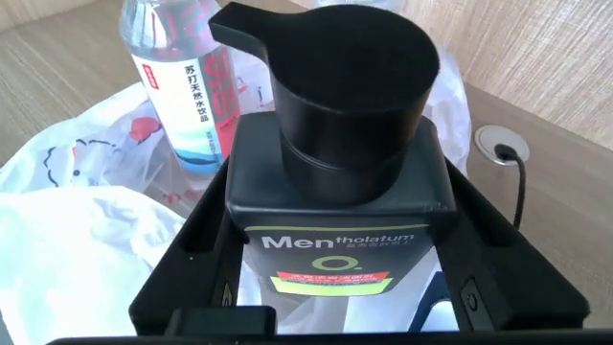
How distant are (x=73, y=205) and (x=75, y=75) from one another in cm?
26.4

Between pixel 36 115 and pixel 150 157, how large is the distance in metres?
0.165

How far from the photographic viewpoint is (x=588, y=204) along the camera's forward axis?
0.270 m

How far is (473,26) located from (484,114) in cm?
9.4

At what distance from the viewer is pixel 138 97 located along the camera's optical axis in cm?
23.0

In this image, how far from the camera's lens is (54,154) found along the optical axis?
209 mm

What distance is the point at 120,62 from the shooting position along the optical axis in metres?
0.363

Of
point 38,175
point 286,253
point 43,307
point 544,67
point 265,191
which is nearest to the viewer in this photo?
point 265,191

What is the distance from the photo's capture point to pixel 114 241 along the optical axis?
0.155 meters

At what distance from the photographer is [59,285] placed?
0.493ft

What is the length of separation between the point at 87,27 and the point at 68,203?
35.4 cm

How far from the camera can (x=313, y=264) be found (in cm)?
10.9

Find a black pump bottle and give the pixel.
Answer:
(336, 164)

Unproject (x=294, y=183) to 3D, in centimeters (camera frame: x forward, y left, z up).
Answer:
(8.0, 0.2, -0.3)

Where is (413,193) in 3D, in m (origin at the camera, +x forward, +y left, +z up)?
(0.081, -0.029, -0.006)

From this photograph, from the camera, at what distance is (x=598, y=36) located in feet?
0.853

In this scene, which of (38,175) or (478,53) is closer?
(38,175)

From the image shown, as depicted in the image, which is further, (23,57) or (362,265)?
(23,57)
